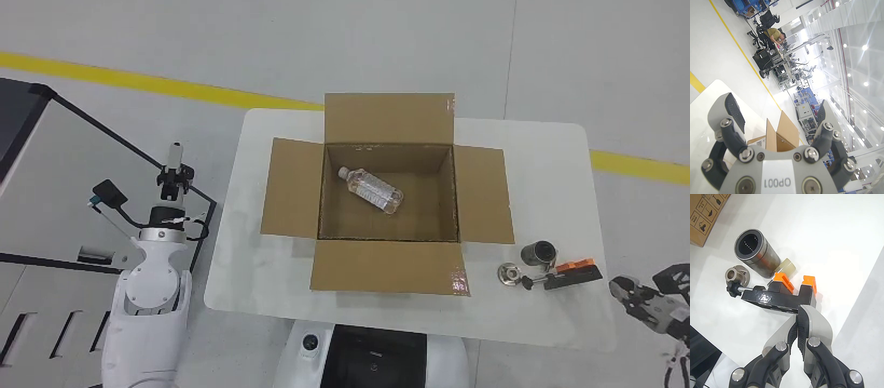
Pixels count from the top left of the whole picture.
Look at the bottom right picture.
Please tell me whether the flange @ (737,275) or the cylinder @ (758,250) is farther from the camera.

the flange

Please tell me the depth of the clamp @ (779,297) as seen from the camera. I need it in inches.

6.4 inches

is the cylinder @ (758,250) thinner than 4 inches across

yes

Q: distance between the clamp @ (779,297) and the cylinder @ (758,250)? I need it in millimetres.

77 millimetres

